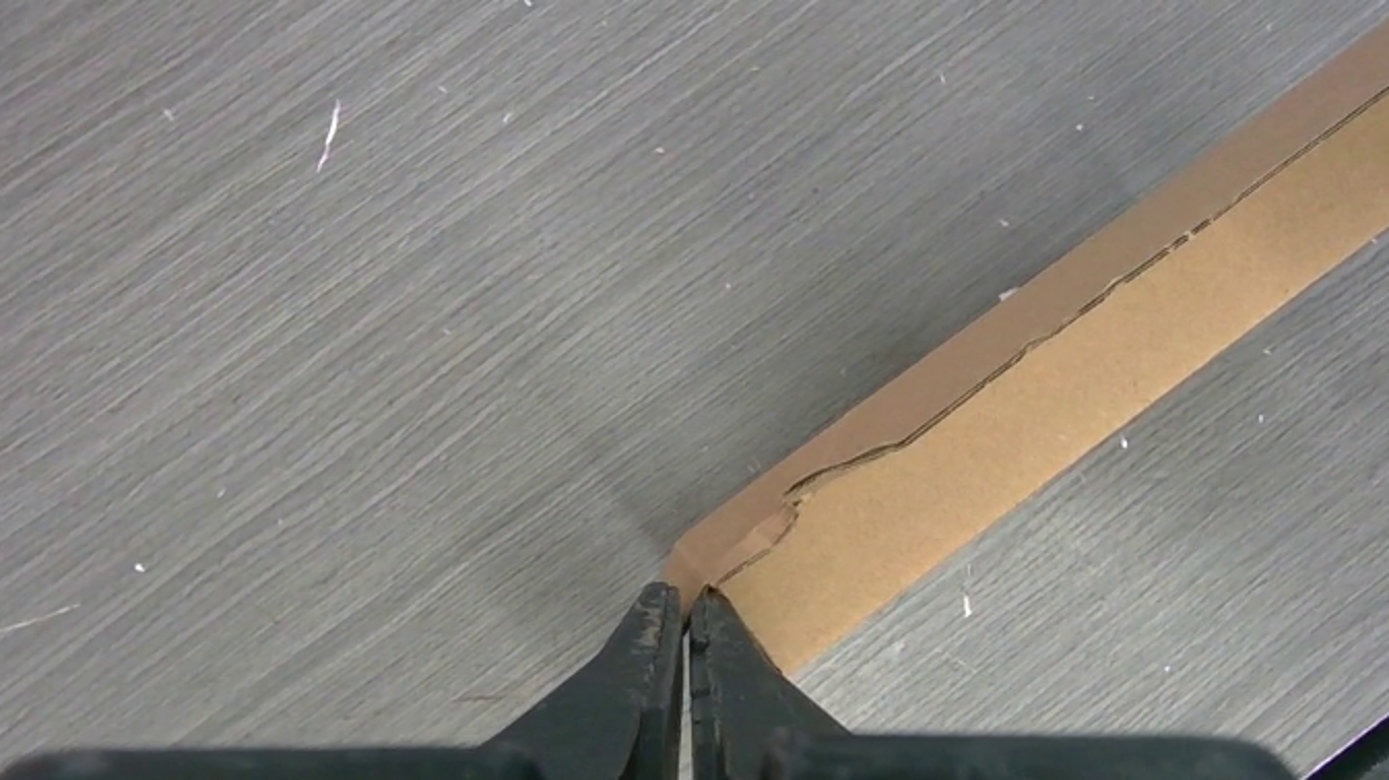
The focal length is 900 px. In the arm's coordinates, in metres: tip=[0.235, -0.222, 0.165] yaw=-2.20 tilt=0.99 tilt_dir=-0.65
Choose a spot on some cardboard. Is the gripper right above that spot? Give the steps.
Cardboard: at (973, 428)
Spot straight below the gripper: (676, 605)
Error right in the picture ≈ 0.054 m
Error up in the picture ≈ 0.033 m
Picture right, in the arm's axes = (cos(yaw), sin(yaw)) = (cos(-2.20), sin(-2.20)) = (-0.589, -0.808)
Picture up, in the arm's axes = (-sin(yaw), cos(yaw)) = (0.808, -0.589)
Move = error right · picture right + error up · picture up = 0.054 · (-0.589, -0.808) + 0.033 · (0.808, -0.589) = (-0.005, -0.063) m
Goal = tip + move = (0.235, -0.222) + (-0.005, -0.063) = (0.230, -0.285) m
Length of the move = √((-0.005)² + (-0.063)²) = 0.063 m
Lined up (within 0.02 m)? 0.063 ≥ 0.02, so no
